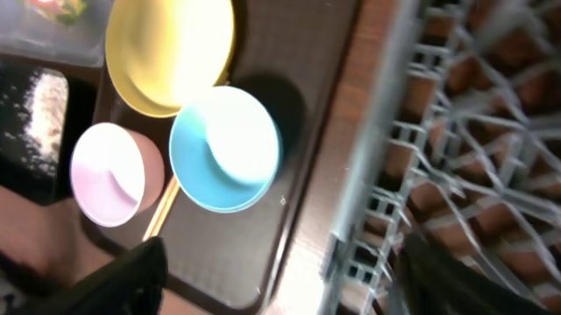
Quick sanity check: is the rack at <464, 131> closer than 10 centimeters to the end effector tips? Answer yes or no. no
